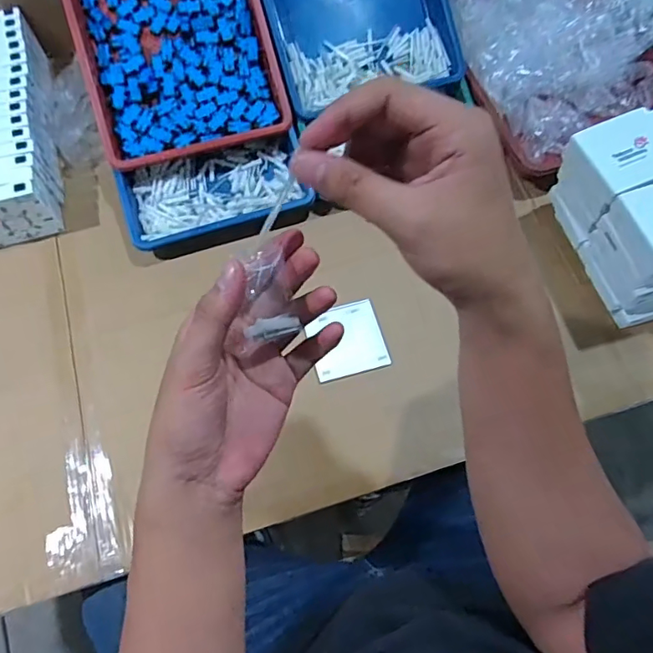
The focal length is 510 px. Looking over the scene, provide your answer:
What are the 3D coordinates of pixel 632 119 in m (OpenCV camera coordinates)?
(0.313, -0.212, 0.527)

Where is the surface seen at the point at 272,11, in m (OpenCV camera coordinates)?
(-0.068, -0.392, 0.620)

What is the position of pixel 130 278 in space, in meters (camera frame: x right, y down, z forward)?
(-0.252, -0.062, 0.640)

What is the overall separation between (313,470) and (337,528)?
735 mm

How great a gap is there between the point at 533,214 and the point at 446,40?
0.836 feet

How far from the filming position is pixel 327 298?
0.949 feet

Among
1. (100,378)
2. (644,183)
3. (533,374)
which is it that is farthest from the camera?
(100,378)

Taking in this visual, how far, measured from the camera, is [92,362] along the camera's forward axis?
1.958ft

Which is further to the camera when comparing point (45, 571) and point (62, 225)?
point (62, 225)

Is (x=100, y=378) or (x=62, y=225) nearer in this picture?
(x=100, y=378)

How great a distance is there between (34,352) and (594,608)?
1.967 ft

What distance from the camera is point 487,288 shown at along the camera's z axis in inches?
10.40

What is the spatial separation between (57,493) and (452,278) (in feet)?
1.65

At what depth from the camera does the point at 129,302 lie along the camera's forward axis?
62.9 centimetres

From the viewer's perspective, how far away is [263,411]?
0.32 m

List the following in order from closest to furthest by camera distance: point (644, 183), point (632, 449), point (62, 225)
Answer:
point (644, 183)
point (62, 225)
point (632, 449)

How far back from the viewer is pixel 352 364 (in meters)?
0.59

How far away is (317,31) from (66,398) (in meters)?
0.56

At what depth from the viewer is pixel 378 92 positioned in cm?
23.6

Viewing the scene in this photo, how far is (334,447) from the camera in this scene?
1.881ft

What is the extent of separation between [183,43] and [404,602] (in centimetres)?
66.8

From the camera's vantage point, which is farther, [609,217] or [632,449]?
[632,449]

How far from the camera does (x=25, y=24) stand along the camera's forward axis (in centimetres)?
67.1
